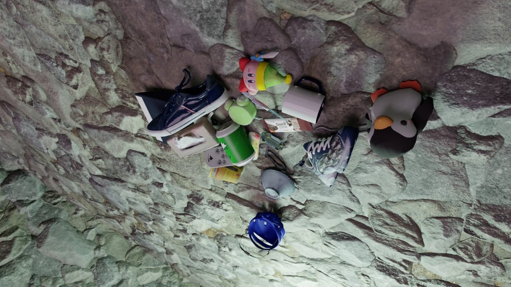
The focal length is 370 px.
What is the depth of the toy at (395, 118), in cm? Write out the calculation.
Opposite edges: (401, 81), (401, 155)
Actual size across the line of sight ≈ 17.0 cm
Size in pixels = 155 − 81 = 74 px
Depth = focal length × actual size ÷ size in pixels = 370 × 17.0 ÷ 74 = 85.0 cm
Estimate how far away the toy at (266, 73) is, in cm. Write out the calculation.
Opposite edges: (240, 80), (292, 80)
Actual size across the line of sight ≈ 13.9 cm
Size in pixels = 292 − 240 = 52 px
Depth = focal length × actual size ÷ size in pixels = 370 × 13.9 ÷ 52 = 98.9 cm
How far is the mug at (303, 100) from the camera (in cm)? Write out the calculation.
Opposite edges: (311, 77), (297, 117)
Actual size across the line of sight ≈ 11.5 cm
Size in pixels = √((311 − 297)² + (117 − 77)²) = 42 px
Depth = focal length × actual size ÷ size in pixels = 370 × 11.5 ÷ 42 = 101.3 cm
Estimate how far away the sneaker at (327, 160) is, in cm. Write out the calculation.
Opposite edges: (356, 127), (320, 179)
Actual size across the line of sight ≈ 18.4 cm
Size in pixels = √((356 − 320)² + (179 − 127)²) = 63 px
Depth = focal length × actual size ÷ size in pixels = 370 × 18.4 ÷ 63 = 108.1 cm
